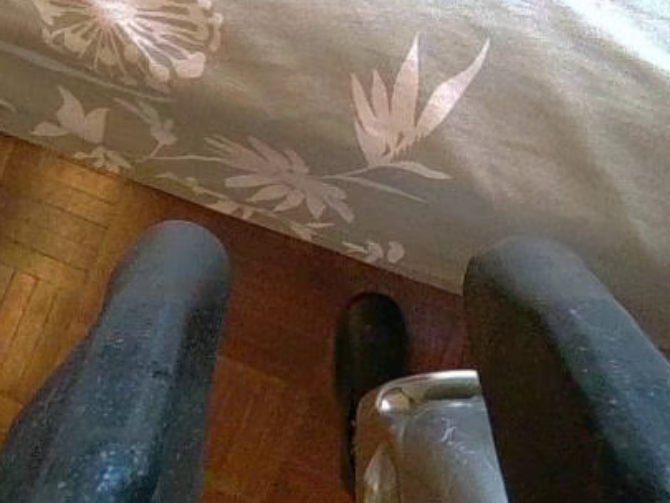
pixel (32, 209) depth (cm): 68
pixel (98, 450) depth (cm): 6
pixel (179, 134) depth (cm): 33
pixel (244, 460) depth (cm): 69
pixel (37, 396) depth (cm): 7
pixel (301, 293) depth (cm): 69
